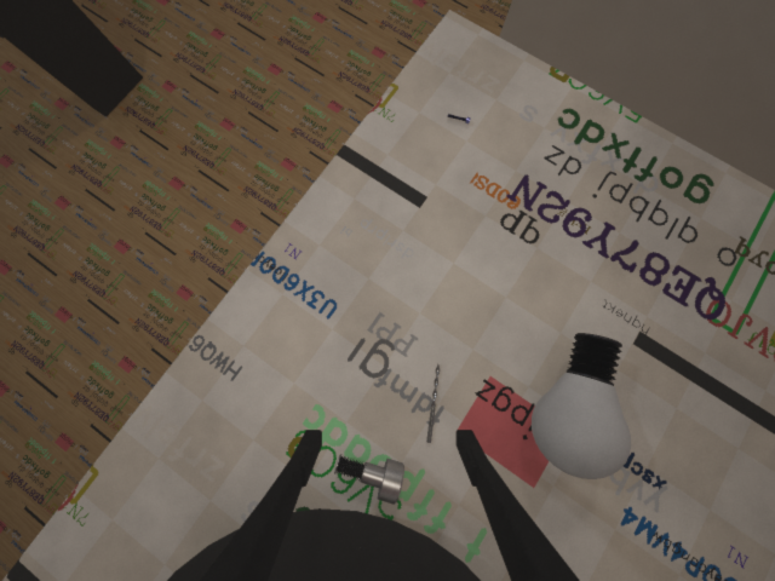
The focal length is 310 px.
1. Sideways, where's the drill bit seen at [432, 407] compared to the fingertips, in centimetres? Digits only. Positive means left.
-3.0
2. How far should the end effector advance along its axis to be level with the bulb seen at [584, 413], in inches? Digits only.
0.5
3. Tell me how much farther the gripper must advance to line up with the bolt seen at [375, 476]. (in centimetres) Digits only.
3.2
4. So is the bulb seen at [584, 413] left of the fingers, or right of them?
right
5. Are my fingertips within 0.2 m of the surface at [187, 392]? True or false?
true
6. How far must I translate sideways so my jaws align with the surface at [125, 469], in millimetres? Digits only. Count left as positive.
174
